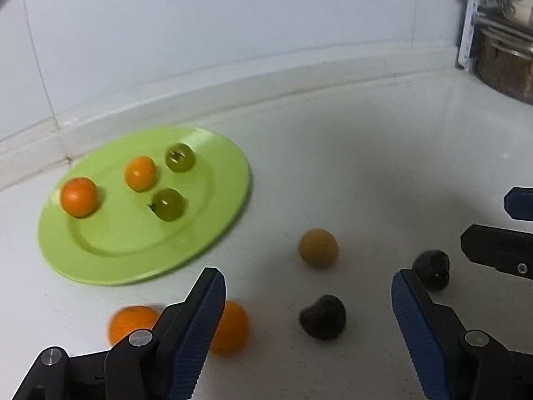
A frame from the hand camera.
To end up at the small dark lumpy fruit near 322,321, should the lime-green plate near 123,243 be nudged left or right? right
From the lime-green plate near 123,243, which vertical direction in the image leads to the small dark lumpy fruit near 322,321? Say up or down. down
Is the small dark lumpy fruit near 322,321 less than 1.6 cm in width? no
